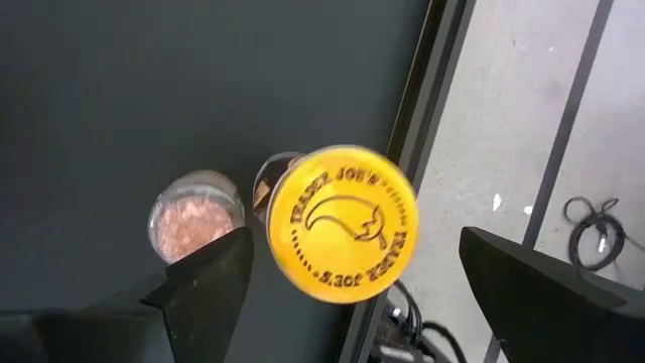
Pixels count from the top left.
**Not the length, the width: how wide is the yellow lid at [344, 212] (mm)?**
49

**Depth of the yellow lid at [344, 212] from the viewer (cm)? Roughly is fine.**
10

